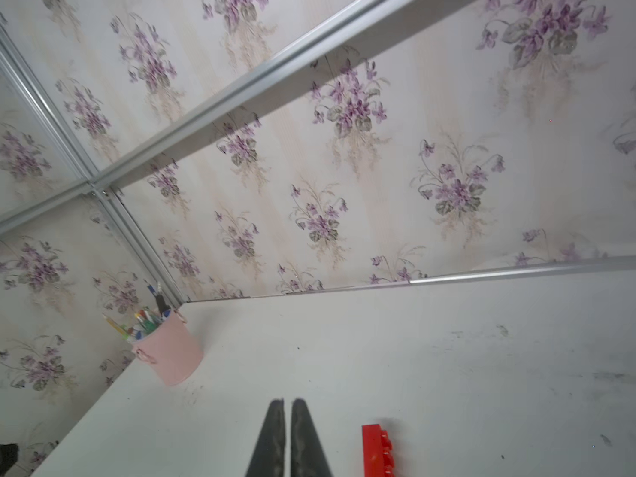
**what's the in-plane offset to the long red brick near 380,466 from the tool tip's line
I need it in centimetres.**
Right: 10 cm, down: 21 cm

**How much more forward travel do the fingers need to be level with the long red brick near 380,466 (centimetres)?**
10 cm

